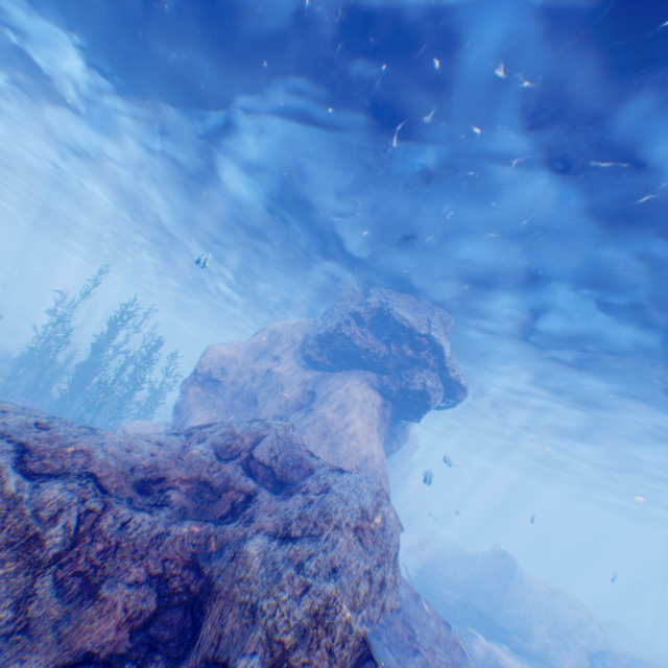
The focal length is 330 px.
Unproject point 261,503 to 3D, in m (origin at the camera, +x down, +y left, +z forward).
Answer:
(2.64, 1.13, 5.20)

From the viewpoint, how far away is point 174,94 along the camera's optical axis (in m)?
9.96

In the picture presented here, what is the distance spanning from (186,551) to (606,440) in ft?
84.7

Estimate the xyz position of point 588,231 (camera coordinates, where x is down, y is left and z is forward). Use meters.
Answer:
(-2.52, -6.22, 8.17)

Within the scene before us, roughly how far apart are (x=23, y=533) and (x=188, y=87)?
10.9 meters

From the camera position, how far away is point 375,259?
13477 mm

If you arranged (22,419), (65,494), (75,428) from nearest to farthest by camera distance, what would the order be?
(65,494) < (22,419) < (75,428)

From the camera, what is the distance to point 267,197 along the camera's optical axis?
12789 mm

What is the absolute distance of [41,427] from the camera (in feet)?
15.6

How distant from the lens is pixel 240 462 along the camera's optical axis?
250 inches

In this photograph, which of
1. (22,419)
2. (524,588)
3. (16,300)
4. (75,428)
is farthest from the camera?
(16,300)

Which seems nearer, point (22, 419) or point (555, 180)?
point (22, 419)

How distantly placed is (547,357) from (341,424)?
9807mm

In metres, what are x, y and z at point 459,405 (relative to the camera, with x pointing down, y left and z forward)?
(6.18, -10.88, 28.89)

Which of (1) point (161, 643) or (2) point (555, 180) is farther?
(2) point (555, 180)

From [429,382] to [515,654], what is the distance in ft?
45.6

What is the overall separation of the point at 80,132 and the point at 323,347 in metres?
13.9

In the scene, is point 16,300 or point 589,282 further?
point 16,300

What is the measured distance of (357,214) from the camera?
37.3 feet

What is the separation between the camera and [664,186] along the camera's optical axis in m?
6.55

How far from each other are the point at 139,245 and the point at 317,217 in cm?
2064

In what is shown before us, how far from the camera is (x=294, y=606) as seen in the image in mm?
3816

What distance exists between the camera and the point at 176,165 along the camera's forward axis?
13.5m
